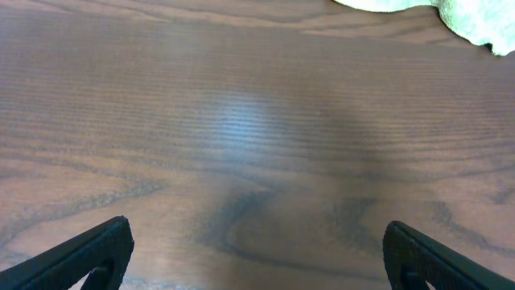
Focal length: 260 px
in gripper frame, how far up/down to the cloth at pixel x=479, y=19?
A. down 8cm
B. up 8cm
B.
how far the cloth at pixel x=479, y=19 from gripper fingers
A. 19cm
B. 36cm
B.
